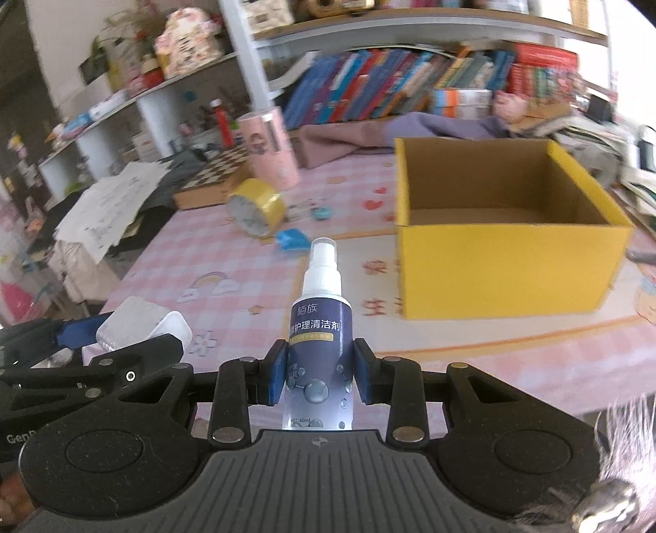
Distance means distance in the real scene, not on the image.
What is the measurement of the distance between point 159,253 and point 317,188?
0.334 meters

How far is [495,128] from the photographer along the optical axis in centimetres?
57.2

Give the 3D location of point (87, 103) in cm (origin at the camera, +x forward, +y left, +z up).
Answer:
(91.0, 100.9, 74.7)

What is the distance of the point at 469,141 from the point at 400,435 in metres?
0.412

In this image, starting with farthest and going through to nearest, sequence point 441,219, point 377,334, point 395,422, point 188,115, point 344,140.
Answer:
point 188,115
point 344,140
point 441,219
point 377,334
point 395,422

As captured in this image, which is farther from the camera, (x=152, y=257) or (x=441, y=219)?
(x=152, y=257)

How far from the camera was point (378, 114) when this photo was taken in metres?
0.723

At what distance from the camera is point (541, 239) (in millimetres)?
202

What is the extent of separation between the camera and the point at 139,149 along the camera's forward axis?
0.910 meters

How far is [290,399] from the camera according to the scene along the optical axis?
0.391ft

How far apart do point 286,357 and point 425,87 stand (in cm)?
78.4

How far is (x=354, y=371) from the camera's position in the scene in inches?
4.86

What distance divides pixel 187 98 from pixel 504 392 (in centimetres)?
124.0

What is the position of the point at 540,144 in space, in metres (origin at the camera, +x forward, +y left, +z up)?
(0.321, -0.317, 0.182)

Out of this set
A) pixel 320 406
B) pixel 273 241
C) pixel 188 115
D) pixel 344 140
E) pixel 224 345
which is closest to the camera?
pixel 320 406

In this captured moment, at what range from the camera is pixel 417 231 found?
23.0cm

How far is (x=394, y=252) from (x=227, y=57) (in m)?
0.680

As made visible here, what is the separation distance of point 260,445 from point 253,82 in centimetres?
77.3

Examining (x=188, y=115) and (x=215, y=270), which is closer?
(x=215, y=270)

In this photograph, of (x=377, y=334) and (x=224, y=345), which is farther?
(x=224, y=345)

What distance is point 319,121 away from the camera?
76.3 cm

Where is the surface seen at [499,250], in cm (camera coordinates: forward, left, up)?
(22.0, -15.0, 1.9)

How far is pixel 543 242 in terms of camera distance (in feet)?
0.666
